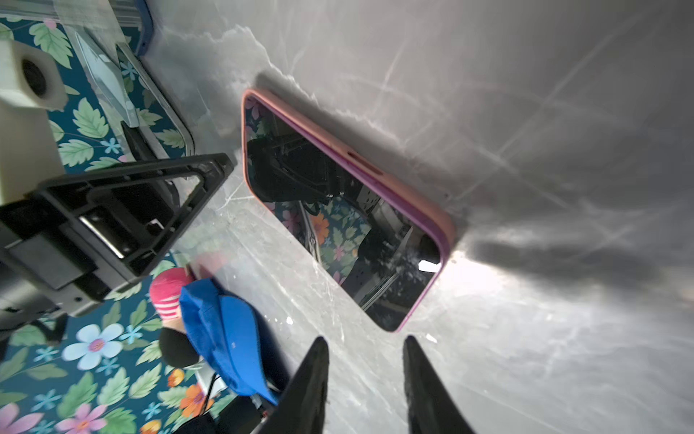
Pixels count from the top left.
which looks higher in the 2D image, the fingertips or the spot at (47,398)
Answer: The fingertips are higher in the 2D image.
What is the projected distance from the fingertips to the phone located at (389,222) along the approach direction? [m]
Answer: About 0.030 m along the axis.
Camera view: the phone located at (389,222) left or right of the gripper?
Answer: I'm going with right.
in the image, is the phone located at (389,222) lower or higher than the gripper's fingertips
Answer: The phone located at (389,222) is higher in the image.
